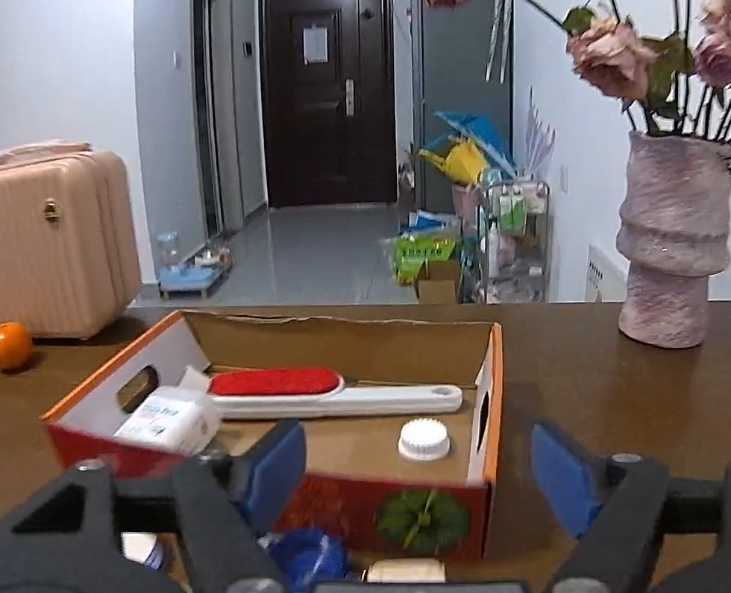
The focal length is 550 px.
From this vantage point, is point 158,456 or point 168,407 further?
point 168,407

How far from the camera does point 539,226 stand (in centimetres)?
210.4

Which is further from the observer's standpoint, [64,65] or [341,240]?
[341,240]

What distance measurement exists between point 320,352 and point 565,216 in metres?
1.56

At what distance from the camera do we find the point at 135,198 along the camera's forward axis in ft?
9.46

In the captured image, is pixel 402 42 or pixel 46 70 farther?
pixel 402 42

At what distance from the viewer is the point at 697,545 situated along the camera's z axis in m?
0.30

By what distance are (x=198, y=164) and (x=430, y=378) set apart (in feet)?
11.40

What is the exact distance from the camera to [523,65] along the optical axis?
2.58 metres

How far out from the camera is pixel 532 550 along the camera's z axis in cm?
32.8

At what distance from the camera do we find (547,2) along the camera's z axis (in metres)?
1.92

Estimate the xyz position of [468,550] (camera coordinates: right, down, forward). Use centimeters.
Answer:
(6.2, 16.0, 31.9)

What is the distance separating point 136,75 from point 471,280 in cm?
206.7

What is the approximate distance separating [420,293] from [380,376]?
1830 millimetres

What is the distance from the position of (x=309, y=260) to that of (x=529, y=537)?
3358 mm

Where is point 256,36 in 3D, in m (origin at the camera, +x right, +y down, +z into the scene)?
(-1.025, -2.342, 4.583)

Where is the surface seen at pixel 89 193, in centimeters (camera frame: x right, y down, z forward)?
(-34.9, -12.8, 62.8)

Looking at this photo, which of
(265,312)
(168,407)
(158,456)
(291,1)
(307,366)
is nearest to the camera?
(158,456)

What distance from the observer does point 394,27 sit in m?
4.48

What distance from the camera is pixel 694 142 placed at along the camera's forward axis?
479 millimetres

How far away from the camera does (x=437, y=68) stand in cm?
294.2

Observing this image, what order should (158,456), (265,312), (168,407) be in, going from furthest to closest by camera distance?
(265,312) > (168,407) > (158,456)

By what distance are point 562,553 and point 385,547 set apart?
11.7 centimetres
